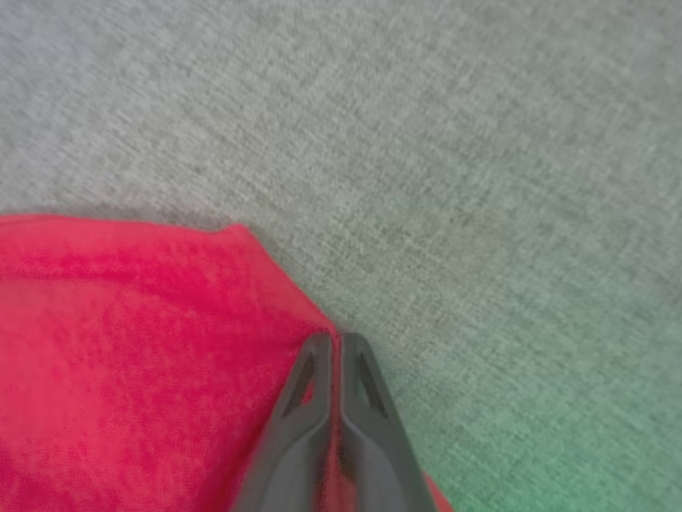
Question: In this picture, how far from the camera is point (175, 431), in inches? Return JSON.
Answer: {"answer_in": 4.0}

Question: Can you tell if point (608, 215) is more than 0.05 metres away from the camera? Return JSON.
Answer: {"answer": true}

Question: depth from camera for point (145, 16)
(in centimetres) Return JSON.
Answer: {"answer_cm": 10.6}

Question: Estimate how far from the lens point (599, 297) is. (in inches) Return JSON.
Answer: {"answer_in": 3.9}

